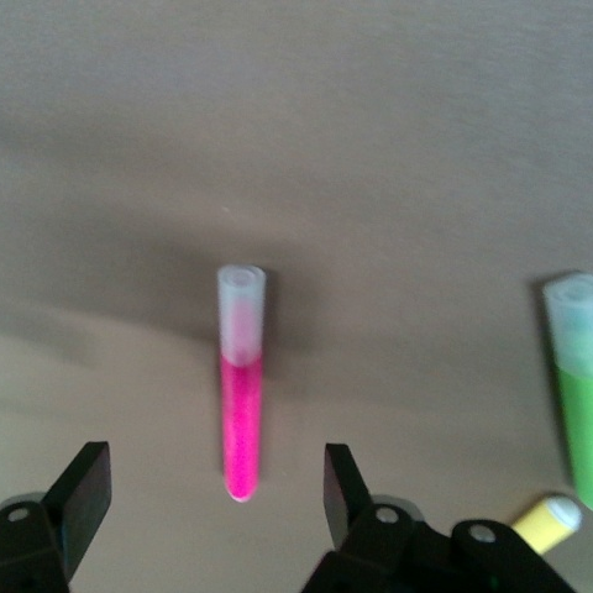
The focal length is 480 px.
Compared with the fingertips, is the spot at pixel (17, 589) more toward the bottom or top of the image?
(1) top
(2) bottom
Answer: (2) bottom
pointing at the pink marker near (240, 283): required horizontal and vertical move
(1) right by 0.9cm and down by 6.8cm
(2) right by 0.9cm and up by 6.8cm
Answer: (2) right by 0.9cm and up by 6.8cm
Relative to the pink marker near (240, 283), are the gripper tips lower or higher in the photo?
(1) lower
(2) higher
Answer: (1) lower
